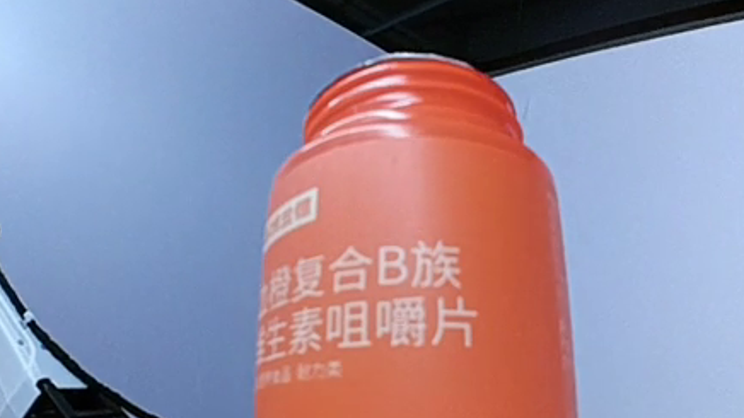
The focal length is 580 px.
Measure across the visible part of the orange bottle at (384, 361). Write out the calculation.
Physical size: about 4.6 cm
Endpoints: (258, 361), (572, 361)
Size in pixels = 572 - 258 = 314 px
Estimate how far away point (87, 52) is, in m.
0.661
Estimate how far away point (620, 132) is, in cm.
82.3
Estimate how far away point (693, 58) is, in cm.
75.1
